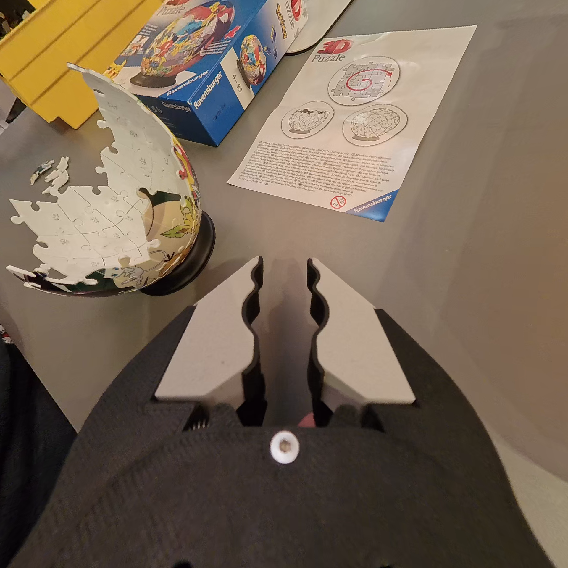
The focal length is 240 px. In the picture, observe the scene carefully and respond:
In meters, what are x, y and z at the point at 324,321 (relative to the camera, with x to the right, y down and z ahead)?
(0.015, 0.014, 0.090)

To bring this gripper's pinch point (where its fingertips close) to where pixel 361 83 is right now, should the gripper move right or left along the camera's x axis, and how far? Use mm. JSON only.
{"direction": "right", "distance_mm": 72}

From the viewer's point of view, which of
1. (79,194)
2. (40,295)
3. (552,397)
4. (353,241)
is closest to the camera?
(552,397)

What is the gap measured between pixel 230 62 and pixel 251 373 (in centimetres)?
28.8

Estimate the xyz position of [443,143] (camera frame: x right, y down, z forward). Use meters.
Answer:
(0.118, -0.104, 0.176)

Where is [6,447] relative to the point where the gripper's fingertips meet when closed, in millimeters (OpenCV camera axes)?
(-207, 137, 25)

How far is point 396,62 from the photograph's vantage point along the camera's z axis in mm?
221

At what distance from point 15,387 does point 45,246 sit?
5.05 inches

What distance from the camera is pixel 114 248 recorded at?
0.210 metres

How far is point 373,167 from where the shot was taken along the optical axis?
18.7 cm

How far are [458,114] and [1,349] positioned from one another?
0.432 m

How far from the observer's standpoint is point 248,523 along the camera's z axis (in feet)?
0.131

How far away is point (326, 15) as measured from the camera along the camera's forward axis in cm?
27.8

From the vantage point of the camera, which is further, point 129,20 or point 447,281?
point 129,20

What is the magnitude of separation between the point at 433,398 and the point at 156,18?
485 millimetres

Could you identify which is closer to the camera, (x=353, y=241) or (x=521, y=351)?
(x=521, y=351)

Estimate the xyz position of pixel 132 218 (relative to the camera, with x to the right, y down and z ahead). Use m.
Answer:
(-0.138, -0.060, 0.218)

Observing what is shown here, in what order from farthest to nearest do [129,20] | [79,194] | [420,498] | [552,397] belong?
[129,20]
[79,194]
[552,397]
[420,498]

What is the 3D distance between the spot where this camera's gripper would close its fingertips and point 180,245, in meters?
0.070

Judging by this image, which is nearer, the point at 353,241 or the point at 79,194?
the point at 353,241

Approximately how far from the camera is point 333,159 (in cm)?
20.2

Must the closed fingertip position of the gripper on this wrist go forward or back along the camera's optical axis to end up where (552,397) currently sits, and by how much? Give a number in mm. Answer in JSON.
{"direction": "back", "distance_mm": 42}

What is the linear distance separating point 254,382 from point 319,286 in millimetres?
50

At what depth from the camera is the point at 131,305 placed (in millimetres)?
210

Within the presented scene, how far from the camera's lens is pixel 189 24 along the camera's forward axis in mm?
266

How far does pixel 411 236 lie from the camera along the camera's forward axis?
0.519ft

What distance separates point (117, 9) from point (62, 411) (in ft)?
1.678
